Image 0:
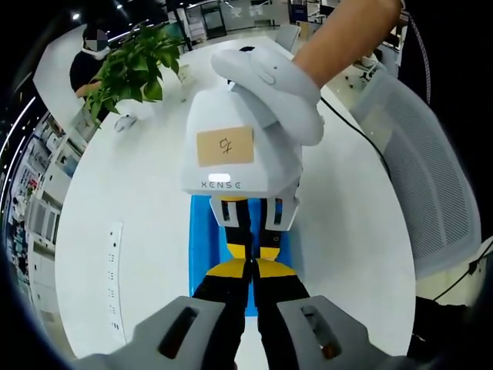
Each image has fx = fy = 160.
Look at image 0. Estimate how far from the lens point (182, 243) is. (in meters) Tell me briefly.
Maybe 0.239 m.
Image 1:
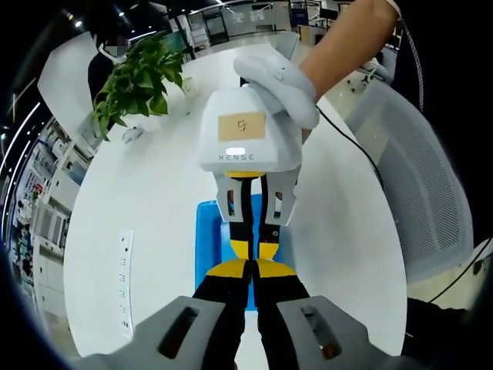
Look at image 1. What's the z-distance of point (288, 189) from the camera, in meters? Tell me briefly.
Somewhere near 0.151 m.
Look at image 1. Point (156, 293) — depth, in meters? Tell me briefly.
Close to 0.230 m.
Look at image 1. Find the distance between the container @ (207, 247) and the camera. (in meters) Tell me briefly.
Roughly 0.244 m.
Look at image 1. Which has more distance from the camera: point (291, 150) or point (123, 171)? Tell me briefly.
Point (123, 171), I'd say.
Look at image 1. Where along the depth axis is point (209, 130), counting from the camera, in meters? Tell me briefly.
Roughly 0.085 m from the viewpoint.
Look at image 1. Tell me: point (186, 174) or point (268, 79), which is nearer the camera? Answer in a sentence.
The closer one is point (268, 79).
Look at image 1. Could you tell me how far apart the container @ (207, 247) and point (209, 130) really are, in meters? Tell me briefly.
0.211 m or so.
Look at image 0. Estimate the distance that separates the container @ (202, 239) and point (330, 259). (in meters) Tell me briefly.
0.186 m
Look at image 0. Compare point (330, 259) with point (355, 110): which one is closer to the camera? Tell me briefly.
Should be point (330, 259).
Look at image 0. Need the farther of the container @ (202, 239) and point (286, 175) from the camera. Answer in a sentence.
It would be the container @ (202, 239).
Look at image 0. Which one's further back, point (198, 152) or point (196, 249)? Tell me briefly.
Farther: point (196, 249)
